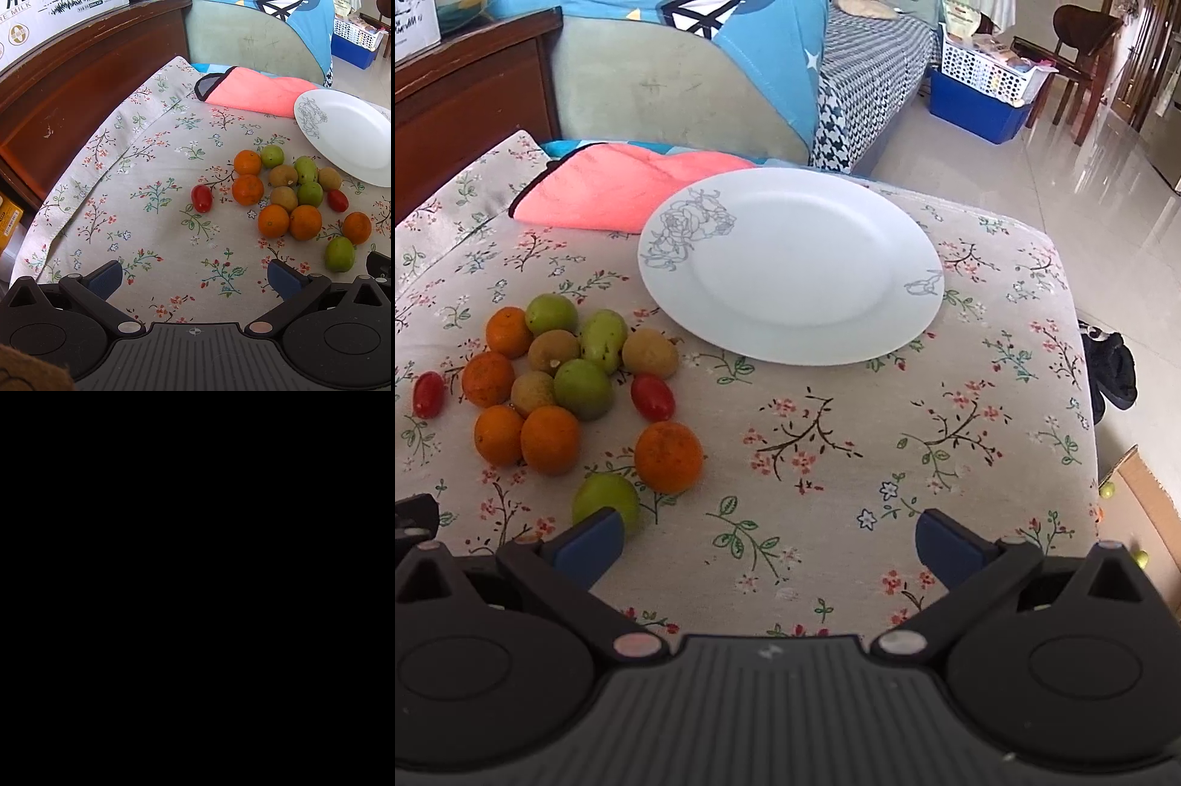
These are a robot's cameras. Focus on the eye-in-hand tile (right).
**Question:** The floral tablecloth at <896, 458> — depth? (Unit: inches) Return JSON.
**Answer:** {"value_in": 8.7}

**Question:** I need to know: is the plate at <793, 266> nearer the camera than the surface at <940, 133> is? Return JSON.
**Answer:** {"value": true}

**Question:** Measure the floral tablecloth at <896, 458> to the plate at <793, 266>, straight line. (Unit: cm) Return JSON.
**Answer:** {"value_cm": 14.7}

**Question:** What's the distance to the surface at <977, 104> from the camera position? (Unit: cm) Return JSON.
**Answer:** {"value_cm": 134.1}

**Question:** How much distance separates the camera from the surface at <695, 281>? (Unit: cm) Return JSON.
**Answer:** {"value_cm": 26.9}

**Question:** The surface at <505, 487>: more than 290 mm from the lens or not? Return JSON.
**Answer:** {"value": false}

